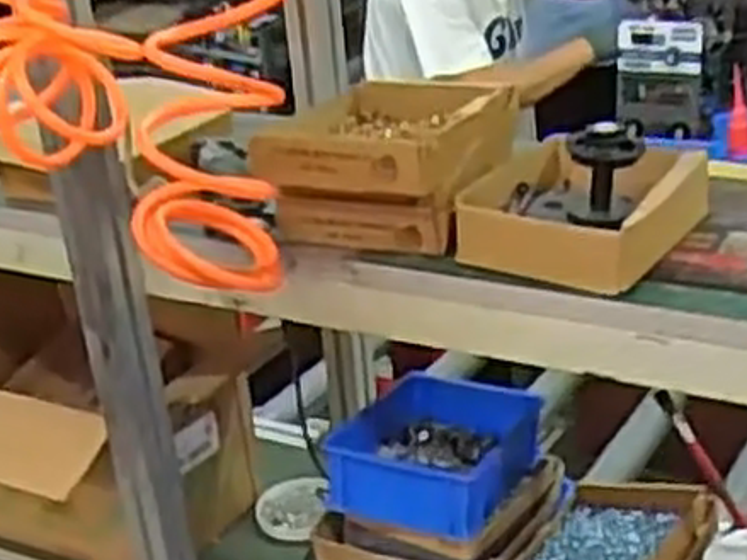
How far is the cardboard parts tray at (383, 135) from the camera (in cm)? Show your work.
Edge pixels: (249, 140), (515, 140)
Actual size ≈ 20.9 cm
Size in the image = 515 − 249 = 266 px
Focal length ≈ 1220 px
Depth = focal length × actual size / size in the image = 1220 × 20.9 / 266 = 95.9 cm
